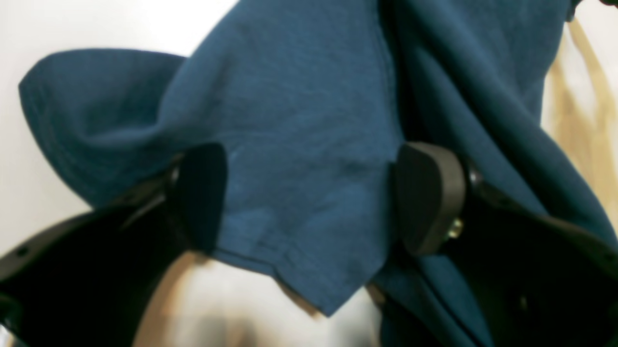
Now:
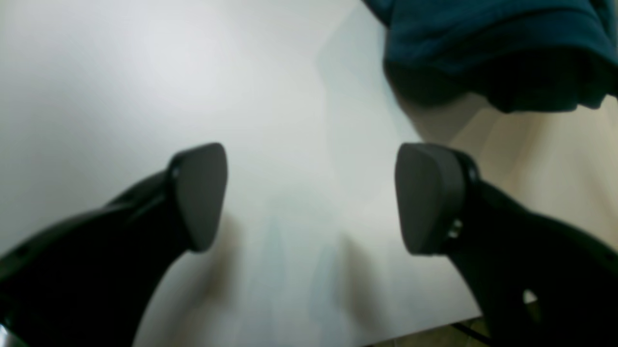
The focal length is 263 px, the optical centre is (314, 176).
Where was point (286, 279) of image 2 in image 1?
[357, 324]
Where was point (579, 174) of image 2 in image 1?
out of view
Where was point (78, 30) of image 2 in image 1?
out of view
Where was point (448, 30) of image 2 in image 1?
moved
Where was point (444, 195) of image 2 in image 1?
on the gripper
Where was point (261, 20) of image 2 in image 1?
out of view
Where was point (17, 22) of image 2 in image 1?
out of view
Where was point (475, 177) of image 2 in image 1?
on the gripper
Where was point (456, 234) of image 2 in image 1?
on the gripper
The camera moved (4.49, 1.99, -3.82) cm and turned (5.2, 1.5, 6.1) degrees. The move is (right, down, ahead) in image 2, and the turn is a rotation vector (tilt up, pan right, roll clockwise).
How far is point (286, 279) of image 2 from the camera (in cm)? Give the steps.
In image 1: (357, 324)
Lens distortion: small
Corrected for the turn = (357, 324) rotated by (-5.2, -1.5, -6.1) degrees = (370, 351)
Disparity in x = 370 - 286 = 84 px
Pixels from centre = 370 - 314 = 56 px
Depth = (focal length · move right - pixels from centre · move ahead) / disparity = (263 · 4.49 - 56 · (-3.82)) / 84 = (1180.87 - (-213.92)) / 84 = 1394.79 / 84 = 16.6 cm
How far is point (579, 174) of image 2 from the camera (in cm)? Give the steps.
In image 1: out of view, so can't triangulate
Depth ≈ 28.1 cm
